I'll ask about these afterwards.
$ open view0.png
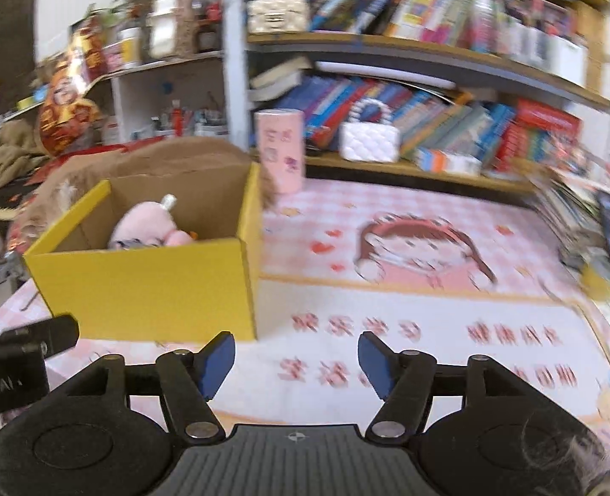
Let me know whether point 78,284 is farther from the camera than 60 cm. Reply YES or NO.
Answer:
NO
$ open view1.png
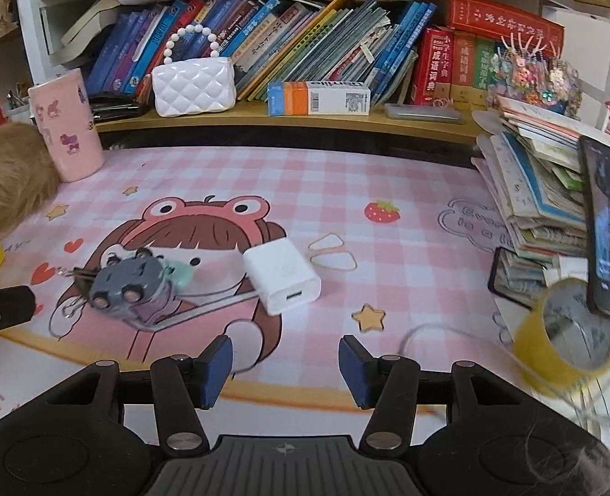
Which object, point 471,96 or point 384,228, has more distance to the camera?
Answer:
point 471,96
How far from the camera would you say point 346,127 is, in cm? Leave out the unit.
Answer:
45.4
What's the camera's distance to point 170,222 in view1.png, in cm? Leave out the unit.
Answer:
33.4
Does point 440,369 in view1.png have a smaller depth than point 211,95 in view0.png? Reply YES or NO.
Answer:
YES
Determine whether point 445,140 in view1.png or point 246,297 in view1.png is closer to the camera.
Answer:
point 246,297 in view1.png
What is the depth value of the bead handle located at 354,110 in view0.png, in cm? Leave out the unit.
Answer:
65.1
